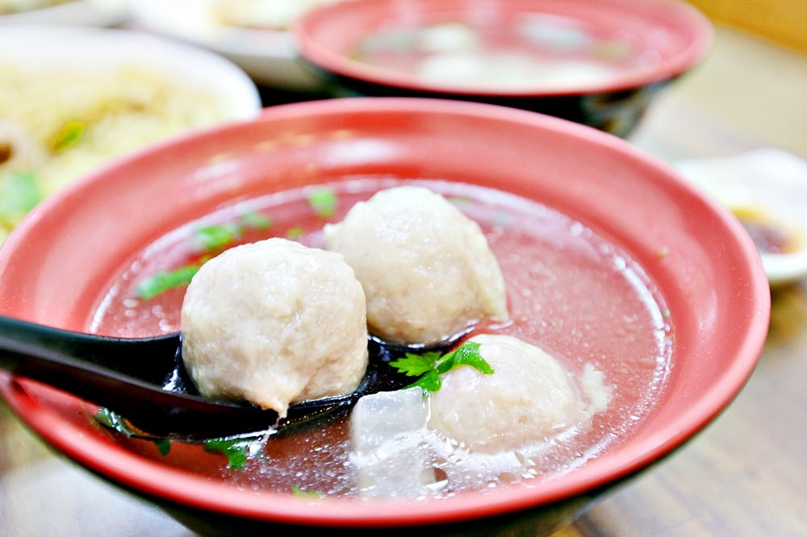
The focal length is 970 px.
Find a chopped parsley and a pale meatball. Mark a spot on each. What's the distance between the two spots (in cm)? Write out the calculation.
Chopped parsley: pixel (441, 364), depth ≈ 23.2 cm
Pale meatball: pixel (275, 326), depth ≈ 21.7 cm
Difference across the image ≈ 3.9 cm
Depth difference = 23.2 - 21.7 = 1.5 cm
Straight-line distance = √(difference across the image² + depth difference²) = √(3.9² + 1.5²) = 4.2 cm
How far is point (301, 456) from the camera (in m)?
0.22
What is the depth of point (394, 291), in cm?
24.2
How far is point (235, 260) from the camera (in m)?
0.23
